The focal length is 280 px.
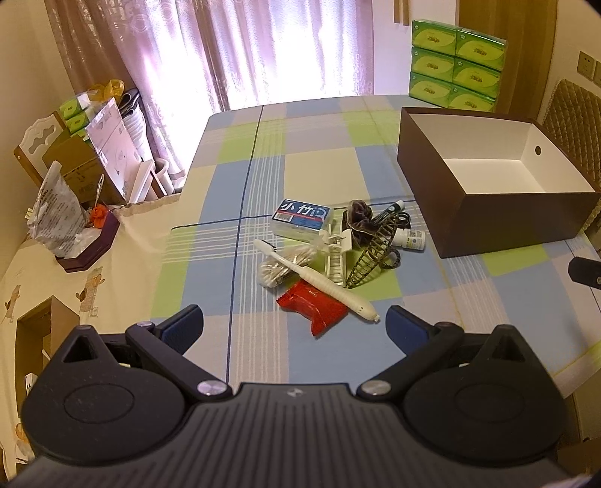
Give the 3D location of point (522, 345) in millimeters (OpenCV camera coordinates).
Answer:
(75, 35, 64)

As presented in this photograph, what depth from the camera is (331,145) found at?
569 mm

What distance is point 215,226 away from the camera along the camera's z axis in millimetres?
451

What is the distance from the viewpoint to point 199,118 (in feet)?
4.92

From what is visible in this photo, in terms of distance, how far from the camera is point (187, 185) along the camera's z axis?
0.53m

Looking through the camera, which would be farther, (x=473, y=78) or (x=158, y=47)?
(x=158, y=47)

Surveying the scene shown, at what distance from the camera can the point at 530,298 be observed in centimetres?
29.0

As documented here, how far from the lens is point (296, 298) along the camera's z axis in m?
0.32

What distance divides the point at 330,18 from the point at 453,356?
1.63 m

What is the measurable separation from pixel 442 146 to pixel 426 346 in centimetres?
52.5

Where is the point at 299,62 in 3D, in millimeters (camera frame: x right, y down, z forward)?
(26, -1007, 1361)

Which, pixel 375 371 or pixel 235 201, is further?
pixel 235 201

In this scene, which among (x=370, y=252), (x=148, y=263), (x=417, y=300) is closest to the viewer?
(x=417, y=300)

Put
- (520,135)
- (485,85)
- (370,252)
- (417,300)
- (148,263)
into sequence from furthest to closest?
1. (148,263)
2. (485,85)
3. (520,135)
4. (370,252)
5. (417,300)

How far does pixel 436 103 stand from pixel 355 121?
0.927ft

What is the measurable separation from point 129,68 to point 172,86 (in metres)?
0.31

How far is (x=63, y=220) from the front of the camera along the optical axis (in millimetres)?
788

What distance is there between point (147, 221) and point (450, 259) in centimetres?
91.8

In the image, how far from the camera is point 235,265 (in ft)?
1.30

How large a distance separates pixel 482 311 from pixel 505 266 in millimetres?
95

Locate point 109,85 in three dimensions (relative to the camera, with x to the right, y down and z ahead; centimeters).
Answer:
(-98.0, -82.1, 107.1)

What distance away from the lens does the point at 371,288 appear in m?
0.35
